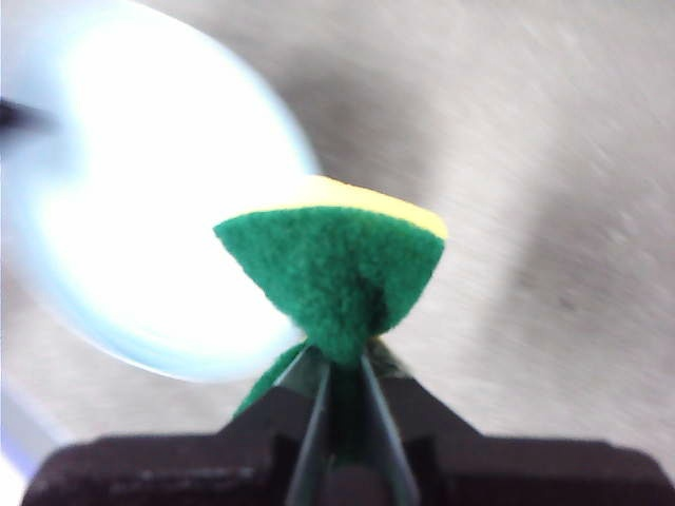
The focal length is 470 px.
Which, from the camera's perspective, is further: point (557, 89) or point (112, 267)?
point (557, 89)

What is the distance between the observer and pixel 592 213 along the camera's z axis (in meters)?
0.27

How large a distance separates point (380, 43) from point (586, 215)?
0.594 ft

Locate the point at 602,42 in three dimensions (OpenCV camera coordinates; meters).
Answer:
(0.155, -0.127, 0.289)

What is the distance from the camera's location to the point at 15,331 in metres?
0.40

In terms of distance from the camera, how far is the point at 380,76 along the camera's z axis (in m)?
0.33

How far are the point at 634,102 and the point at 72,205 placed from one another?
1.062 feet

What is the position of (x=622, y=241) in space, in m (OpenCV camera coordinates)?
(0.152, -0.005, 0.263)

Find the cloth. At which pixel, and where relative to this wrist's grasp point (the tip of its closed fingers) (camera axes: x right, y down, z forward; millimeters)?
(331,264), offset (-3, -23, -22)

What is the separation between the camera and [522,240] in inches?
11.07

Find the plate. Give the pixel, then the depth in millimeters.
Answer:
(147,200), 257 millimeters

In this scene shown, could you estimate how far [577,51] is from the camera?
0.29 meters

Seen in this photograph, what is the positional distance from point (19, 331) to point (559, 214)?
425 mm

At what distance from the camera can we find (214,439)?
5.8 centimetres

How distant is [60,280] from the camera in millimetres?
272

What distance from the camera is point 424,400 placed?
0.303 feet

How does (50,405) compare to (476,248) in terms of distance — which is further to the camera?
(50,405)

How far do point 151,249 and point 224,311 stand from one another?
52 mm

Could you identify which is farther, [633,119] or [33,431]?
[33,431]
